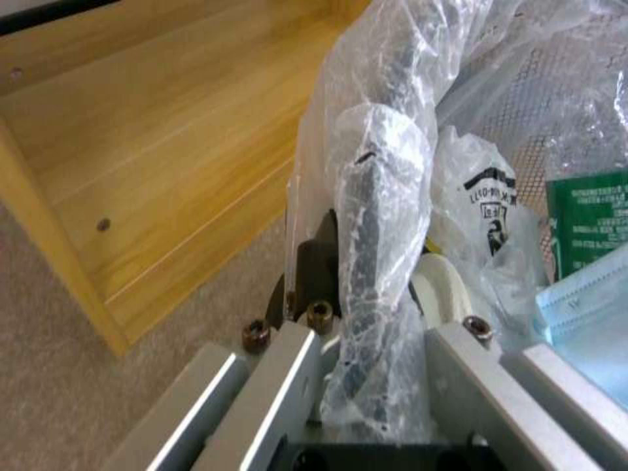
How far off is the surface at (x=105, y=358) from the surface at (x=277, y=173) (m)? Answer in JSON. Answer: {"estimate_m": 0.274}
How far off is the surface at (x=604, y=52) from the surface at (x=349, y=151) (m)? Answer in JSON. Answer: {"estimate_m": 0.145}
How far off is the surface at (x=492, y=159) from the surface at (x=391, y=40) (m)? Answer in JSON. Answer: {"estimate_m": 0.107}
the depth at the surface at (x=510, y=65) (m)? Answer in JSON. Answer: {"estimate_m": 0.170}
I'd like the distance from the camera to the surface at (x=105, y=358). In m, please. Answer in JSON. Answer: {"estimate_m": 0.383}
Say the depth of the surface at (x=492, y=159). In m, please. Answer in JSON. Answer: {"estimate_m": 0.189}
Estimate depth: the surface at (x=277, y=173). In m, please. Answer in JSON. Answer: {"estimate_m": 0.440}
